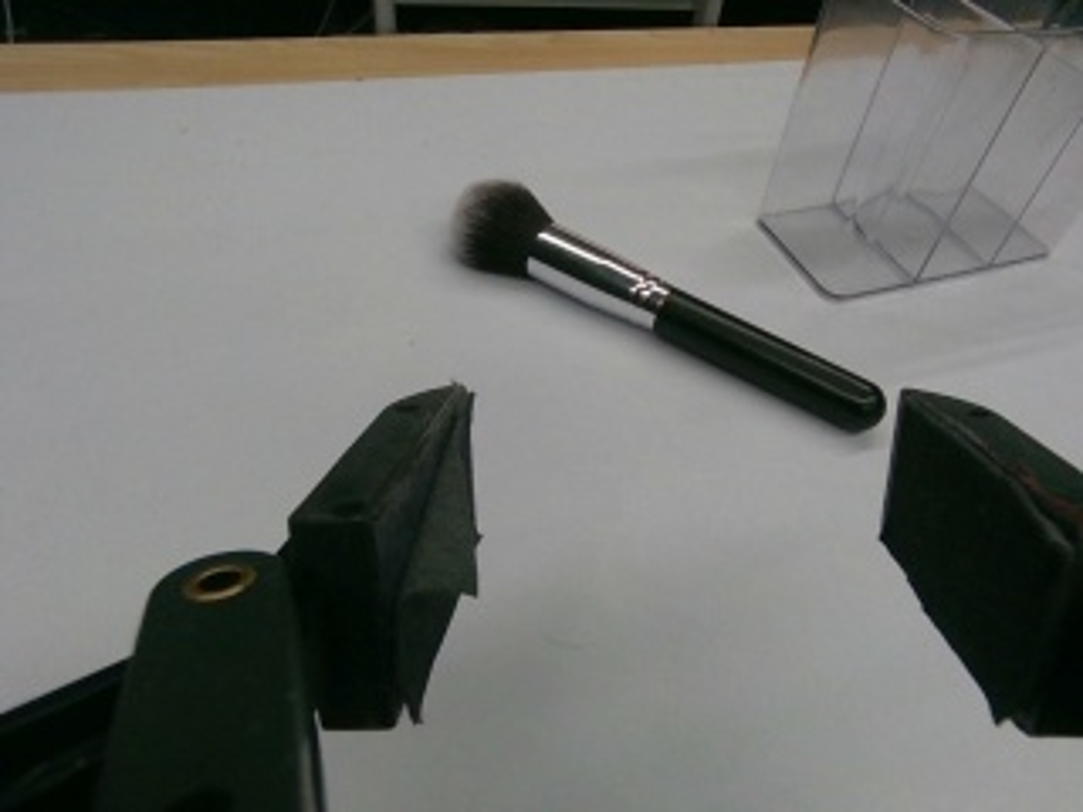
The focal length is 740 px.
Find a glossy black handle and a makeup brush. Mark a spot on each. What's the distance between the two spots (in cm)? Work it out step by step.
Glossy black handle: at (712, 333), depth ≈ 24.3 cm
Makeup brush: at (512, 241), depth ≈ 25.6 cm
Offset across the image ≈ 7.5 cm
Depth offset = 25.6 - 24.3 = 1.3 cm
Distance = √(offset across the image² + depth offset²) = √(7.5² + 1.3²) = 7.6 cm
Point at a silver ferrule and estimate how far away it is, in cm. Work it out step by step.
Location: (570, 262)
Edge pixels: (536, 246), (657, 307)
Apparent span = √((657 - 536)² + (307 - 246)²) = 136 px
Physical span ≈ 4.8 cm
Distance = focal length × physical span / apparent span = 740 × 4.8 / 136 = 26.1 cm
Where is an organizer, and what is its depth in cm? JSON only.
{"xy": [969, 109], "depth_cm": 23.2}
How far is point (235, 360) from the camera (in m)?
0.223
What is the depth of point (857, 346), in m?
0.268
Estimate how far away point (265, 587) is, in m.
0.066
